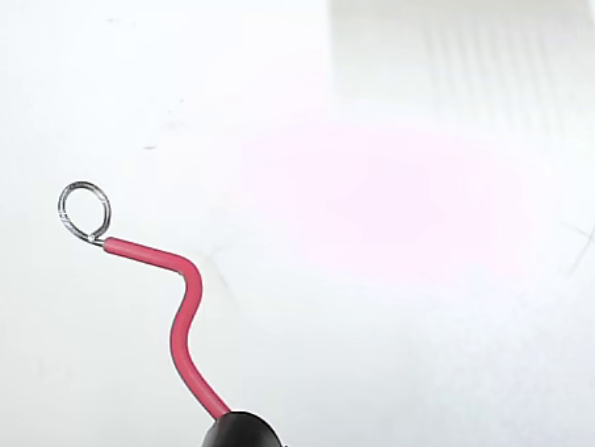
Input: Compute the depth of the surface at <469, 125> in camera coordinates. (Unit: cm)
Output: Around 28 cm.
Input: What distance is the surface at <396, 214> from the camera at? (Unit: cm)
Output: The depth is 26 cm.
Input: Length of the straight line joining the surface at <256, 26> and the surface at <407, 168>? (Unit: cm)
Output: About 7 cm.
Input: How far away from the viewer does the surface at <256, 26> sit? (Unit: cm)
Output: 30 cm from the camera.
